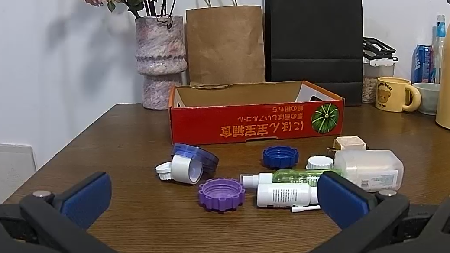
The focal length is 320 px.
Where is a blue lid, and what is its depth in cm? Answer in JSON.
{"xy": [280, 156], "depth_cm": 48.0}
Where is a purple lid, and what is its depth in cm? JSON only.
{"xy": [221, 193], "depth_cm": 36.1}
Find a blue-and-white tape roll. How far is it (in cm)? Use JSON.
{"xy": [193, 162], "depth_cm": 43.0}
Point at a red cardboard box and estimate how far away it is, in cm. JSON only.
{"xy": [255, 123], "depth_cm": 57.1}
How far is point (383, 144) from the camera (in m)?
0.532
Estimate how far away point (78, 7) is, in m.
0.890
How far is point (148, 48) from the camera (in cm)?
78.7
